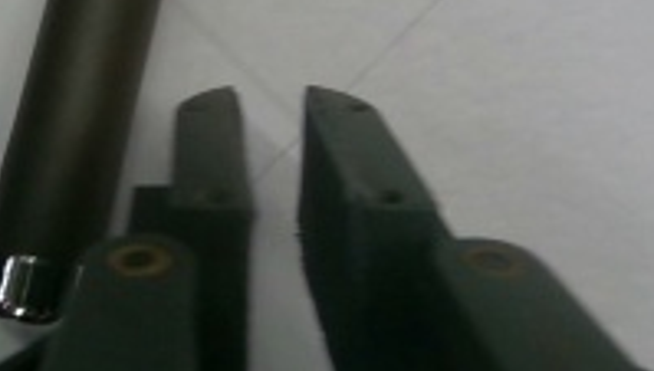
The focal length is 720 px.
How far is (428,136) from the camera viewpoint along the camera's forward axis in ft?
0.439

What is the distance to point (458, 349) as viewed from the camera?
0.067m

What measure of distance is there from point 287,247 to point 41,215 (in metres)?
0.044

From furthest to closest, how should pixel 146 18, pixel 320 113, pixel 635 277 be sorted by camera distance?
pixel 635 277, pixel 146 18, pixel 320 113

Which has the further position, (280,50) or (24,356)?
(280,50)

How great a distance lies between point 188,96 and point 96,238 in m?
0.031

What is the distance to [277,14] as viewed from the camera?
0.428 ft

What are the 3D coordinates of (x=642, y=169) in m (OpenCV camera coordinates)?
(0.055, -0.003, 0.138)

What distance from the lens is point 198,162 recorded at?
3.38 inches

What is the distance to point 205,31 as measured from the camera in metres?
0.129

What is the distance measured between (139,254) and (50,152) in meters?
0.044

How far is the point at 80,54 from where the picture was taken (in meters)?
0.110

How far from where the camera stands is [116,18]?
0.369ft

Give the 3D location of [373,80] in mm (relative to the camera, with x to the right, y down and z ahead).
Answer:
(8, -19, 133)

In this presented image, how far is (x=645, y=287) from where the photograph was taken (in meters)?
0.138

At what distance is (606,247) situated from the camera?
137 millimetres

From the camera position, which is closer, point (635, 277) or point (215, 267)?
point (215, 267)

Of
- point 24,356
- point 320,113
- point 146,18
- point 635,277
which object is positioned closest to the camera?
point 24,356

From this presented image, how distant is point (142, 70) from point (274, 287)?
4.5 cm

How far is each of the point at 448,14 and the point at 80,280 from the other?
91mm

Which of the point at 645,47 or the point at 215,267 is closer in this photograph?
the point at 215,267

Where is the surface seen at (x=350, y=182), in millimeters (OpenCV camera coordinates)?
(2, 0, 81)
